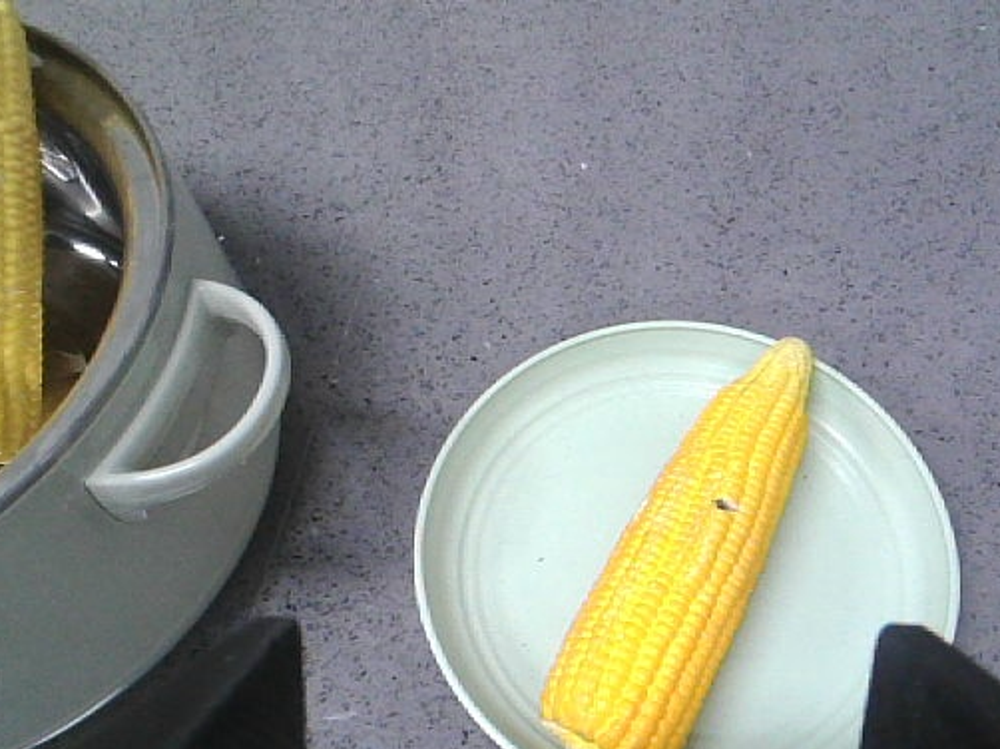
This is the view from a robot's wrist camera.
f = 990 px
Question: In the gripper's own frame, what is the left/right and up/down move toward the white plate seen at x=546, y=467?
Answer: 1.6 centimetres left, 7.8 centimetres down

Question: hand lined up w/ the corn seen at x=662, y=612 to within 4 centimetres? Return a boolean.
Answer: false

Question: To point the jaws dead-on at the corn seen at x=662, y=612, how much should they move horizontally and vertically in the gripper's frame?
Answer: 2.4 centimetres right, 9.4 centimetres down

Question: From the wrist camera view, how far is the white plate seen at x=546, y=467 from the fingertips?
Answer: 27.5 centimetres

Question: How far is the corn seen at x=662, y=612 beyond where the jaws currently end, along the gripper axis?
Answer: 17.8 centimetres

